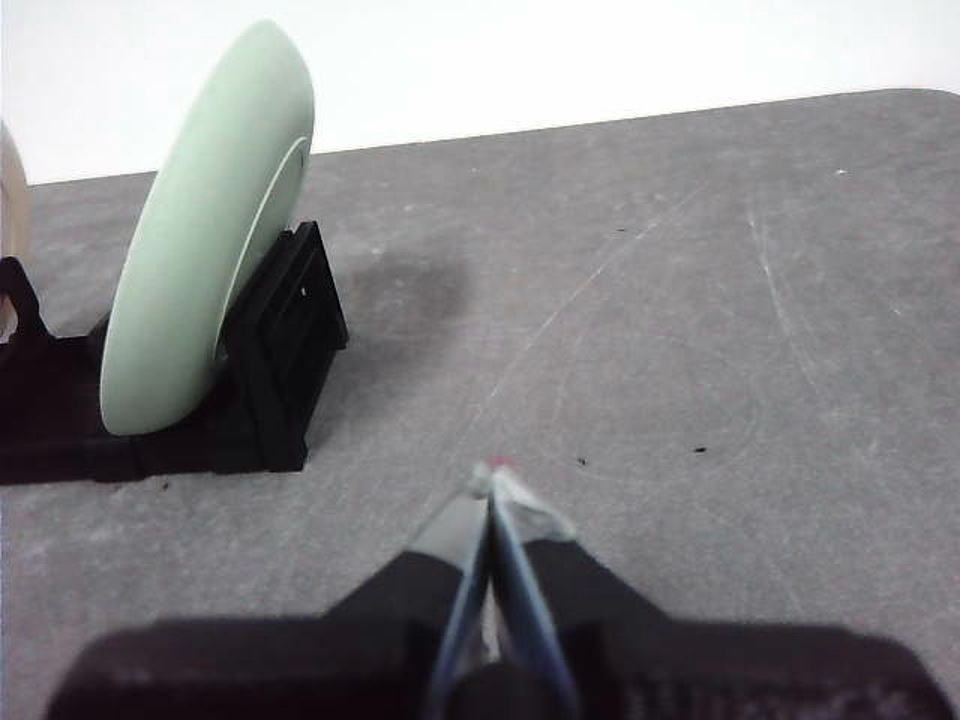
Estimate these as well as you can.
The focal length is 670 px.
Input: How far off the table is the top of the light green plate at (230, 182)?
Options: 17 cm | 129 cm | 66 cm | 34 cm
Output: 17 cm
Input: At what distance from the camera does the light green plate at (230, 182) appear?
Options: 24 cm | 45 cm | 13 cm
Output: 24 cm
